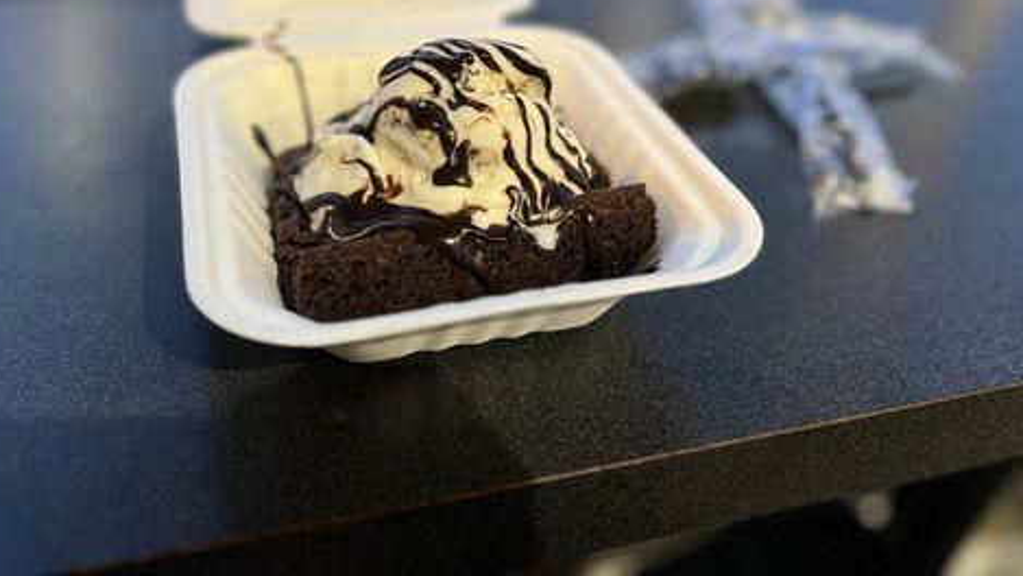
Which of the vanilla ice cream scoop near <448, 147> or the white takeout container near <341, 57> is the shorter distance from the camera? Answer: the vanilla ice cream scoop
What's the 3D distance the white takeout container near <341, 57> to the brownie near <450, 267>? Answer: about 4.4 inches
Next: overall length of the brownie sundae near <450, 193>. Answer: about 3.9 inches
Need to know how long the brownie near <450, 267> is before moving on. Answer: about 3.8 inches
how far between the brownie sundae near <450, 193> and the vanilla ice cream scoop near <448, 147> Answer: about 0.5 inches
